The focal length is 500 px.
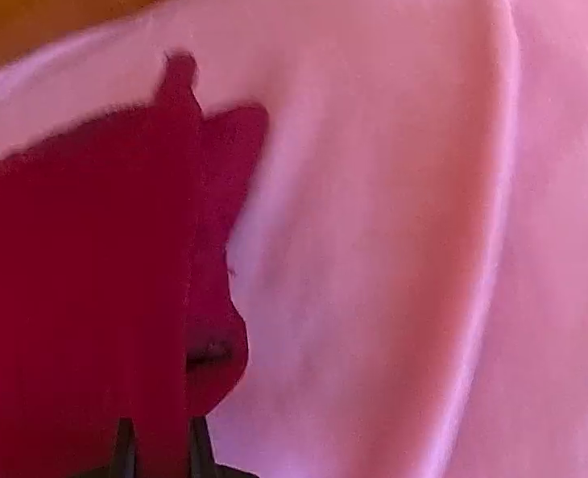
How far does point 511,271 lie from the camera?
0.162 m

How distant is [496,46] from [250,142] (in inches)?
5.85

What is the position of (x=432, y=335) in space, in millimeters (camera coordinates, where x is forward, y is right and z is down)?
(155, 46, 29)

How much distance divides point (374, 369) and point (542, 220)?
86 mm

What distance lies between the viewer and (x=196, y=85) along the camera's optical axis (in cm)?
31.5

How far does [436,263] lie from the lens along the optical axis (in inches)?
6.76

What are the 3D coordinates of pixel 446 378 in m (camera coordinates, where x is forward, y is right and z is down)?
(0.144, 0.048, 0.040)

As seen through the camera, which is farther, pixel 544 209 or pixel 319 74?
pixel 319 74

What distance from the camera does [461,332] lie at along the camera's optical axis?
15.2 centimetres

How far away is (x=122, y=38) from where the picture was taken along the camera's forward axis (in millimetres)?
415

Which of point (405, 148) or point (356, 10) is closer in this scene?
point (405, 148)

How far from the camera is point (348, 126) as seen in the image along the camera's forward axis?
0.775 feet

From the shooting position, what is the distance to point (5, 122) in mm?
396

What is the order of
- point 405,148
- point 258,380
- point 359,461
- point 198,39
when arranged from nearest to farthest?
point 359,461 → point 258,380 → point 405,148 → point 198,39

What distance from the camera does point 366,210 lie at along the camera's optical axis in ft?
0.653

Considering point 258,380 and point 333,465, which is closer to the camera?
point 333,465

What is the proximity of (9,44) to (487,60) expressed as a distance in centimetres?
48.7

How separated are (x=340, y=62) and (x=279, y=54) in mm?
49

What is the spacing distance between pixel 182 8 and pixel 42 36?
7.27 inches

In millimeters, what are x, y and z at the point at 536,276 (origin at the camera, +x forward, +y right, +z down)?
(158, 85, 9)

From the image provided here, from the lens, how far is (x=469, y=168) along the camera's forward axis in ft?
0.640

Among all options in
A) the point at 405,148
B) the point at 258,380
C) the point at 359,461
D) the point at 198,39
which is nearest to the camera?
the point at 359,461

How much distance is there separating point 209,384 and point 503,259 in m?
0.110
